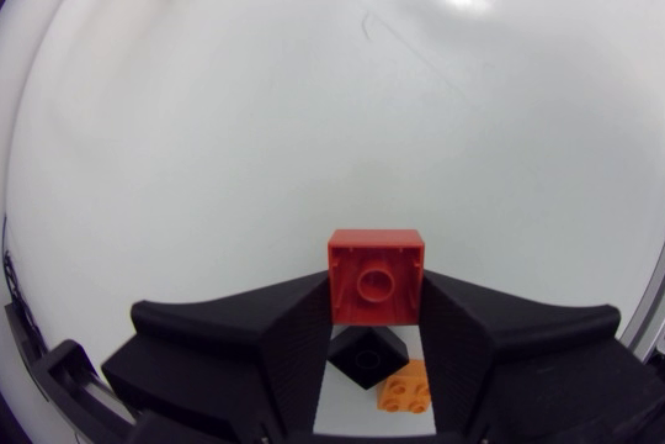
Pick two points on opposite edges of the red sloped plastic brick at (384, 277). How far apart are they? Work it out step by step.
Actual size ≈ 3.2 cm
Edges: (329, 277), (421, 277)
Apparent size = 421 − 329 = 92 px
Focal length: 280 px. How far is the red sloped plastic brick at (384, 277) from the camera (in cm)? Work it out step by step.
Depth = focal length × actual size / apparent size = 280 × 3.2 / 92 = 9.7 cm
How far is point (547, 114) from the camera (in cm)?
14.4
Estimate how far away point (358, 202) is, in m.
0.15
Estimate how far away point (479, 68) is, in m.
0.14
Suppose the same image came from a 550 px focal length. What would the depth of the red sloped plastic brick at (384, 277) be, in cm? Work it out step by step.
Depth = focal length × actual size / apparent size = 550 × 3.2 / 92 = 19.1 cm
